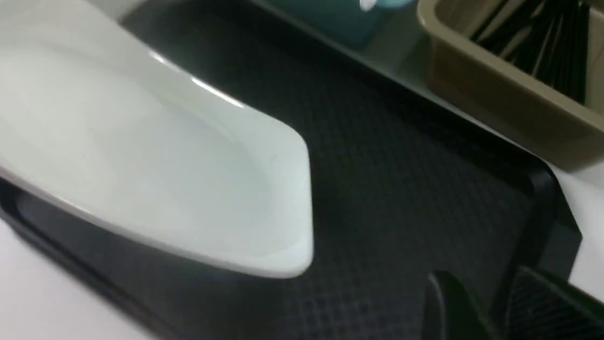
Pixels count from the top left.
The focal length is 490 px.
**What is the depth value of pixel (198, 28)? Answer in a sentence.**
Relative to the camera, pixel (198, 28) sits at a depth of 0.522m.

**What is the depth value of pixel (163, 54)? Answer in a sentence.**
Relative to the camera, pixel (163, 54) sits at a depth of 0.497m.

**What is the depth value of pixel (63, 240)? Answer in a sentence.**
Relative to the camera, pixel (63, 240) sits at a depth of 0.392m.

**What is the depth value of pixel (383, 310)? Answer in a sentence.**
Relative to the camera, pixel (383, 310) sits at a depth of 0.382m.

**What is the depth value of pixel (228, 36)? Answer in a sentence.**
Relative to the camera, pixel (228, 36) sits at a depth of 0.520m.

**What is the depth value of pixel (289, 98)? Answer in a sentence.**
Relative to the camera, pixel (289, 98) sits at a depth of 0.485m.

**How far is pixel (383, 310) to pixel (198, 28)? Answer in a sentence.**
Pixel (383, 310) and pixel (198, 28) are 0.342m apart.

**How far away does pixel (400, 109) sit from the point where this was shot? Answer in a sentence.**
The camera sees pixel (400, 109) at a depth of 0.490m.

